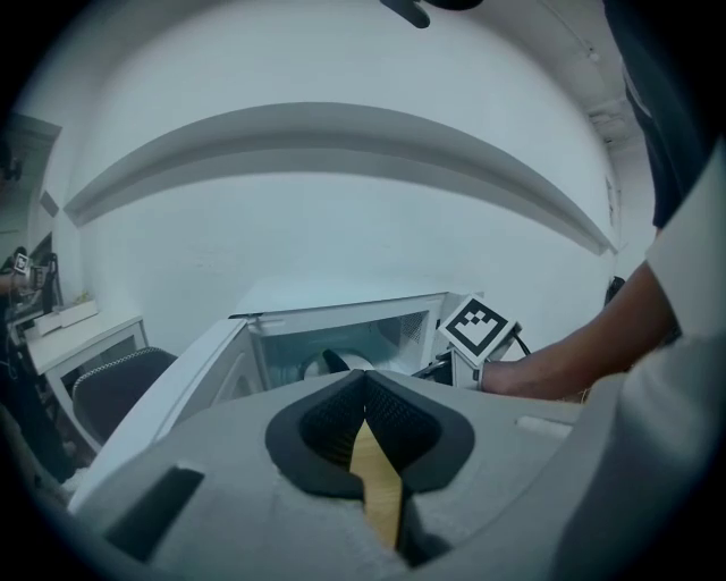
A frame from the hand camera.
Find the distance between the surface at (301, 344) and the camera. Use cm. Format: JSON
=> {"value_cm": 46}
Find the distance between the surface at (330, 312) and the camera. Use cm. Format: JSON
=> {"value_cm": 22}
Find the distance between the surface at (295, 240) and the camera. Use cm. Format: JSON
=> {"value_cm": 53}
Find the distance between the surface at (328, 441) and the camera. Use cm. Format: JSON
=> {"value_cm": 7}
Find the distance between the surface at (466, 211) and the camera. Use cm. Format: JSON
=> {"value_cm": 60}
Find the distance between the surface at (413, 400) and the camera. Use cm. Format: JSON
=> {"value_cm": 7}
